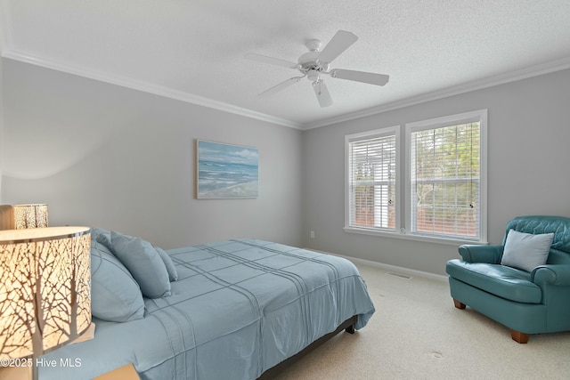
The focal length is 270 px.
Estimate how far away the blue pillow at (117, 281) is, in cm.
126.9
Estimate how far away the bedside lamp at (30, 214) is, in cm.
218.9
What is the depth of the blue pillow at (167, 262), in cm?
185.1
